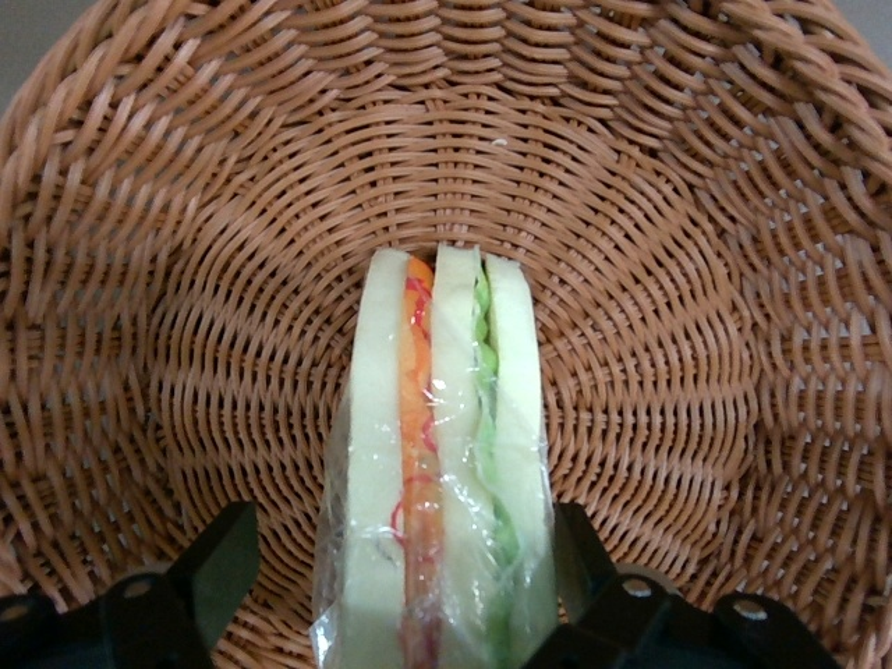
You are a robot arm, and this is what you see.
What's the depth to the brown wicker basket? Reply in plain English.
It's roughly 7.0 inches from the lens.
